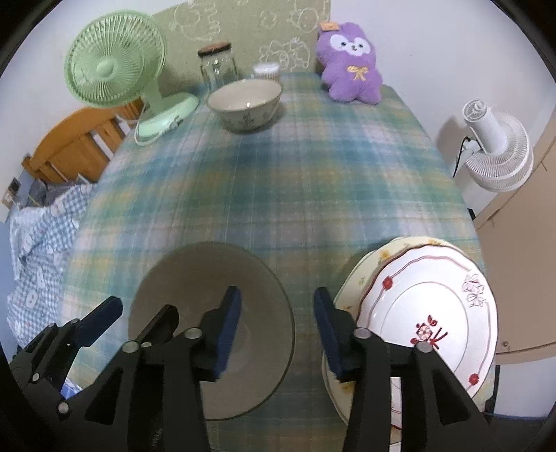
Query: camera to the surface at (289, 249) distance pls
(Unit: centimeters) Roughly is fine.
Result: That's 24 centimeters.
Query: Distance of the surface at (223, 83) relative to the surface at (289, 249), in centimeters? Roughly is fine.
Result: I get 37 centimeters.
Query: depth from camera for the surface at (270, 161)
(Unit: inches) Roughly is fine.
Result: That's 12 inches.
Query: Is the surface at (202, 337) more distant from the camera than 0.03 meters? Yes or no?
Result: yes
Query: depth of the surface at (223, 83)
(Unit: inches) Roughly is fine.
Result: Roughly 14 inches from the viewpoint.
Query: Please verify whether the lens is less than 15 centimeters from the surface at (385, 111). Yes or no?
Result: no
